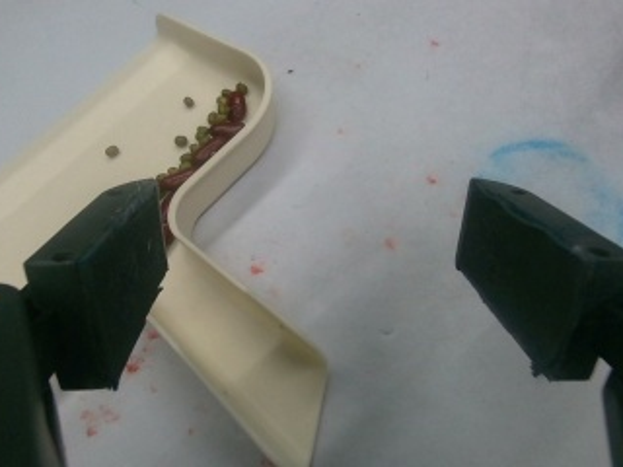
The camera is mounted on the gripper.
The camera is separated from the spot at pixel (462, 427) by 11 centimetres.
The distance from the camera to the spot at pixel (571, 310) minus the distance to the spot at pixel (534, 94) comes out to -9 centimetres.
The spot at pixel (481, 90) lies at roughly 17 centimetres from the camera.
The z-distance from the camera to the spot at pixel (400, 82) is 18 centimetres.
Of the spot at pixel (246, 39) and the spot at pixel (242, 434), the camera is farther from the spot at pixel (246, 39).
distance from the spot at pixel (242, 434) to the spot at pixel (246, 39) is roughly 18 centimetres
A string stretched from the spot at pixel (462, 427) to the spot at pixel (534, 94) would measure 12 centimetres.
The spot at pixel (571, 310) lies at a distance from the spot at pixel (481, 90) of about 12 centimetres.
